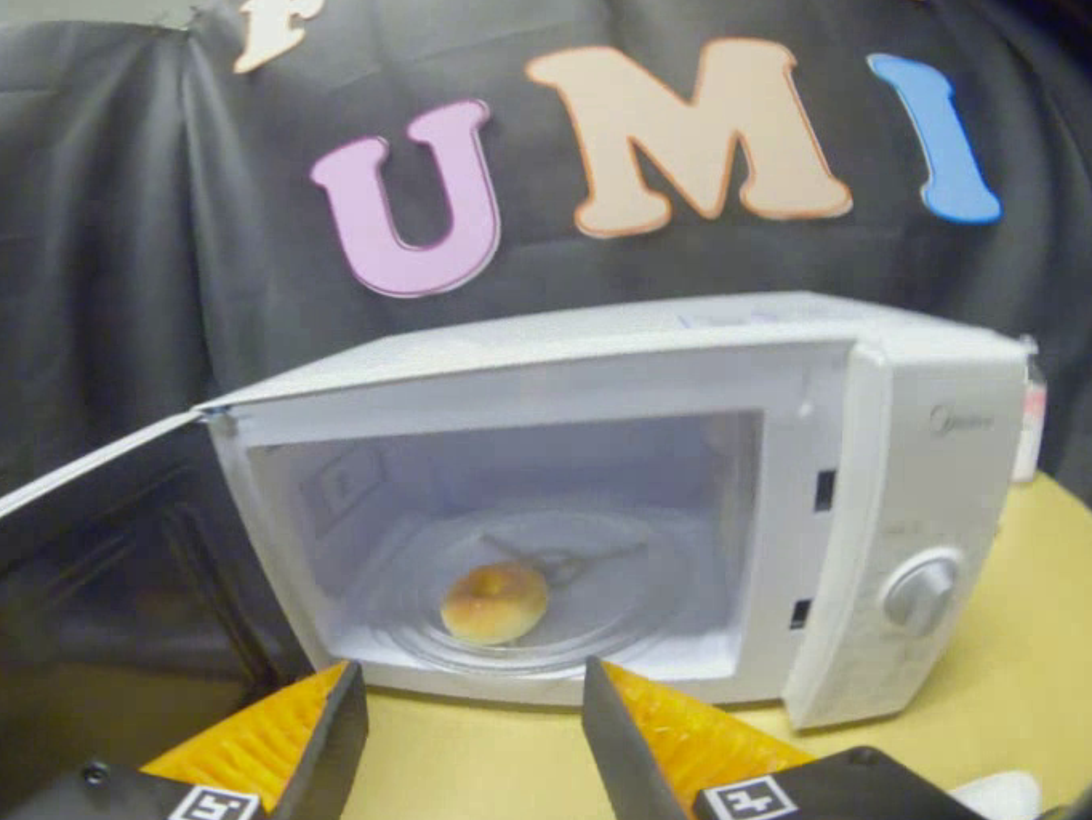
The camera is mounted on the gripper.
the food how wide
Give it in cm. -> 7.3 cm.
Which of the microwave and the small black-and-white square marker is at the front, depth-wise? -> The small black-and-white square marker.
